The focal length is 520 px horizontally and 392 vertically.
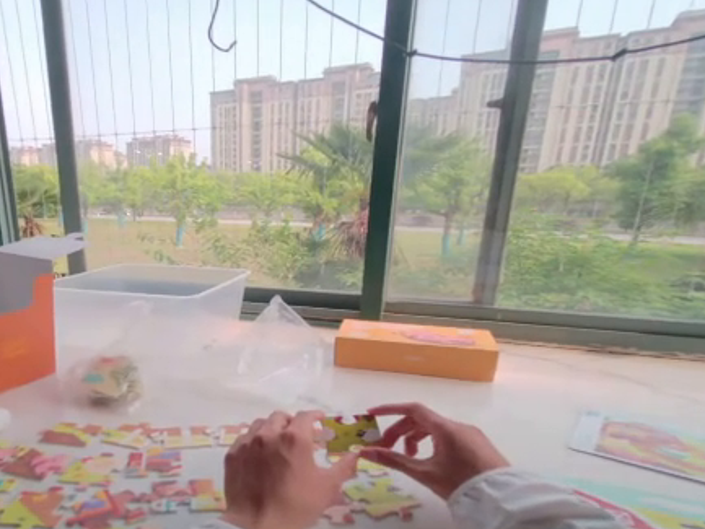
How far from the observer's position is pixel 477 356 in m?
0.782

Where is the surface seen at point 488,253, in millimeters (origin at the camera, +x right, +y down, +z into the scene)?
(234, -23, 1026)

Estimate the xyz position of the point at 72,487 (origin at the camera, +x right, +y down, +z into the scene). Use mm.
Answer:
(-250, 270, 407)

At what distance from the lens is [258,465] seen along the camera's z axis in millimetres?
378

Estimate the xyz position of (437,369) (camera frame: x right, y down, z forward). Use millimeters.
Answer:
(115, 202, 780)

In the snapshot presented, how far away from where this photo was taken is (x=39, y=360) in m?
0.640

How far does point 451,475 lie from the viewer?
42.1 centimetres

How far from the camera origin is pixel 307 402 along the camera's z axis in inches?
25.74

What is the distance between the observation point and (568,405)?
28.56 inches

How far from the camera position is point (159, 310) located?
0.686m

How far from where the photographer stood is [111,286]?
103.7 cm

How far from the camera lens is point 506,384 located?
2.593ft
